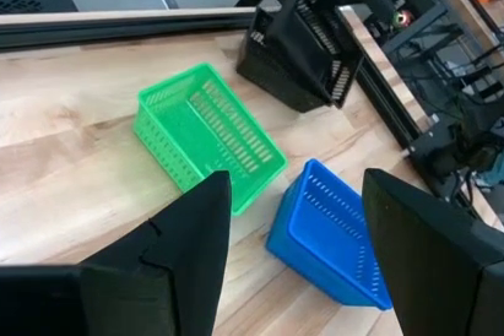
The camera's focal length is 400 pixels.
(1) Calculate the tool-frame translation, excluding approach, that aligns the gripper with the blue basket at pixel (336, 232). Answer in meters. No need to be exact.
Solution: The gripper should go 0.09 m right and 0.26 m down.
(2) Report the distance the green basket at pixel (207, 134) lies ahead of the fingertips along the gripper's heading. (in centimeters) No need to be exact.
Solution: Around 35 cm forward.
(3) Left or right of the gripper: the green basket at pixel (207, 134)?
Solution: Confirmed: left.
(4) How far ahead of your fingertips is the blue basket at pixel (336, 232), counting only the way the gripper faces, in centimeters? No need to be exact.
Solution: Approx. 34 cm.
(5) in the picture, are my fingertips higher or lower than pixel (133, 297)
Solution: The fingertips are higher in the picture.
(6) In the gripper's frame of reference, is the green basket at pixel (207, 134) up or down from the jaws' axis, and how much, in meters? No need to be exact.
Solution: Go 0.13 m down.
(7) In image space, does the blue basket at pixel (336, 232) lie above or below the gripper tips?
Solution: The blue basket at pixel (336, 232) appears below the gripper tips in the image.
